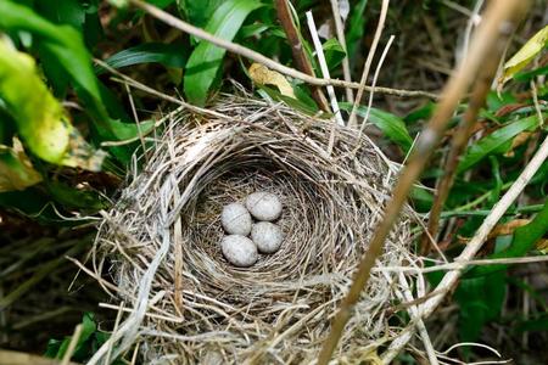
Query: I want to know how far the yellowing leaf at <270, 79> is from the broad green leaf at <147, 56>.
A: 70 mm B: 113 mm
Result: A
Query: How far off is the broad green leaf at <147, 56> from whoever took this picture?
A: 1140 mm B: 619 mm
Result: B
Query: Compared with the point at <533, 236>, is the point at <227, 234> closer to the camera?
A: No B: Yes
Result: A
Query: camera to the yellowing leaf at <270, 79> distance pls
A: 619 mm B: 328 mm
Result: A
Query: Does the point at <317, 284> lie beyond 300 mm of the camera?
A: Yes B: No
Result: A
